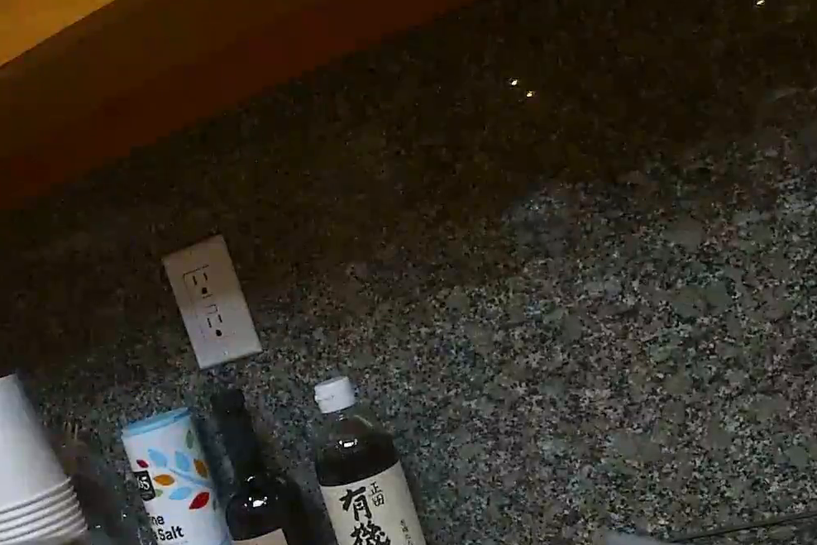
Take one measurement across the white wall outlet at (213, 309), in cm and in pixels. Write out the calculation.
Physical size ≈ 11.0 cm
Edge pixels: (191, 246), (231, 359)
Size in pixels = √((231 − 191)² + (359 − 246)²) = 120 px
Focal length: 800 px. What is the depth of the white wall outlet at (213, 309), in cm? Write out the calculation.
Depth = focal length × physical size / size in pixels = 800 × 11.0 / 120 = 73.3 cm
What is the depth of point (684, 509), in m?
0.621
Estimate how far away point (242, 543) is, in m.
0.673
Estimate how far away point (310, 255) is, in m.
0.694
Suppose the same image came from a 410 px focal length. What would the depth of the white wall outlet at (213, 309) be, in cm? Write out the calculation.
Depth = focal length × physical size / size in pixels = 410 × 11.0 / 120 = 37.6 cm
